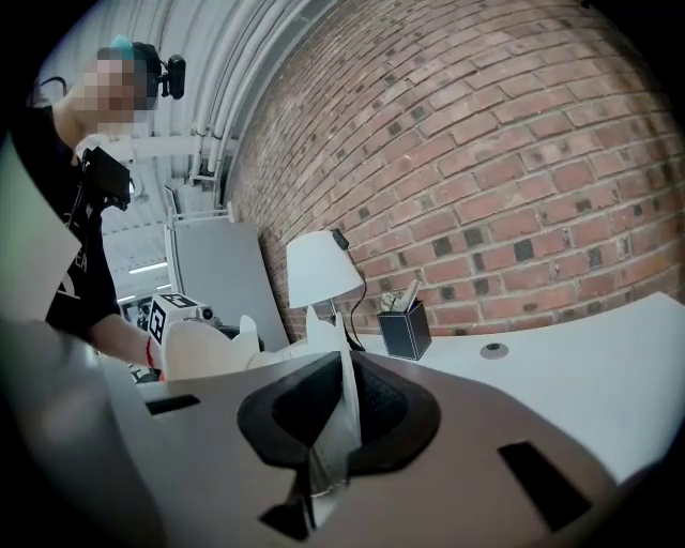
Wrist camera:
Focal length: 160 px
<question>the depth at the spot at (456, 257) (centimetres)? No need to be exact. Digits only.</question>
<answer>34</answer>
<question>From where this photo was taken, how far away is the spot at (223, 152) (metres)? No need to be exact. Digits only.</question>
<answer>1.16</answer>
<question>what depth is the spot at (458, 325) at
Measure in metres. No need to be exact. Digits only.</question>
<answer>0.36</answer>
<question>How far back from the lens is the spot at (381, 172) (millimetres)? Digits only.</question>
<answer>419</answer>
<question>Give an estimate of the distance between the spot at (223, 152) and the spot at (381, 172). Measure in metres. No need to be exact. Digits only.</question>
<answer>1.76</answer>
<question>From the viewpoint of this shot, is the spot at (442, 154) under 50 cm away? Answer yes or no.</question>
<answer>Yes.</answer>
